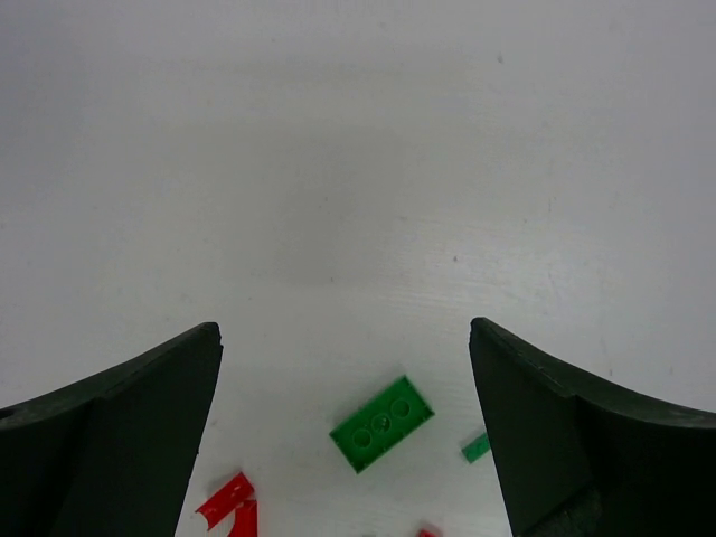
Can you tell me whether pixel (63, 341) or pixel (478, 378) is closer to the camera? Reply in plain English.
Looks like pixel (478, 378).
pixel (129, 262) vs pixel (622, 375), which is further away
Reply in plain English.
That would be pixel (129, 262).
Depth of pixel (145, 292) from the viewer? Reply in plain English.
The depth is 32.7 cm.
